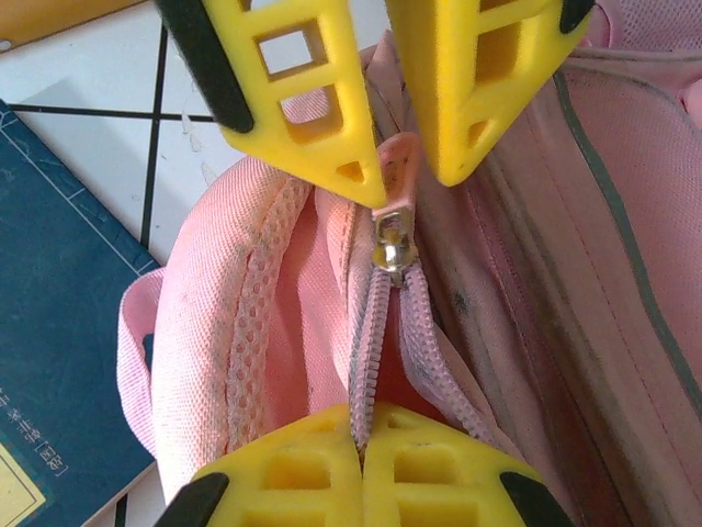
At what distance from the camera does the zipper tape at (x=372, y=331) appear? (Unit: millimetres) about 84 mm
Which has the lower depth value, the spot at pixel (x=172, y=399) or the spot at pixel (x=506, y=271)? the spot at pixel (x=172, y=399)
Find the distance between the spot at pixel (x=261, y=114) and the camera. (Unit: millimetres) about 71 mm
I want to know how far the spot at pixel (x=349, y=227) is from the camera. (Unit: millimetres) about 97 mm
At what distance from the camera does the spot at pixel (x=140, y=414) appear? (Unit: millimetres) about 145 mm
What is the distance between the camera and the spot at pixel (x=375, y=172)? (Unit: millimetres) about 85 mm
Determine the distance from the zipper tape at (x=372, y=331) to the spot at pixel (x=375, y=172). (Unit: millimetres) about 31 mm
